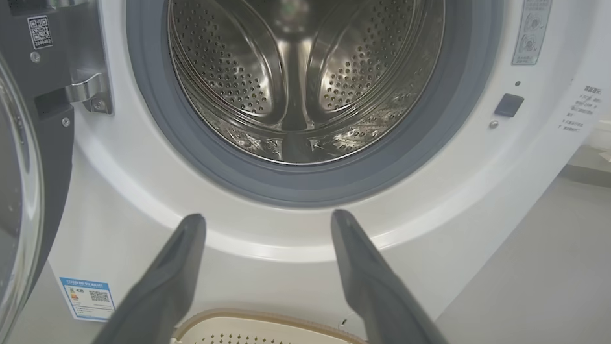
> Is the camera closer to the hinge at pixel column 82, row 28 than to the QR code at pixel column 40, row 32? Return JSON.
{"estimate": false}
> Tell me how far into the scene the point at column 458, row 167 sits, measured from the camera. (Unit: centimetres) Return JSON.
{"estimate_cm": 37.3}
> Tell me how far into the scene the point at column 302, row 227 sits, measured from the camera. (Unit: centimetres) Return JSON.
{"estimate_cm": 41.3}
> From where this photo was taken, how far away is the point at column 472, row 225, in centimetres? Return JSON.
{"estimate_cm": 40.7}
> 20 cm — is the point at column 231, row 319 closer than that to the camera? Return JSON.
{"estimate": false}
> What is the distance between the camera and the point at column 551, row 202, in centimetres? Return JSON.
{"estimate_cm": 113.3}
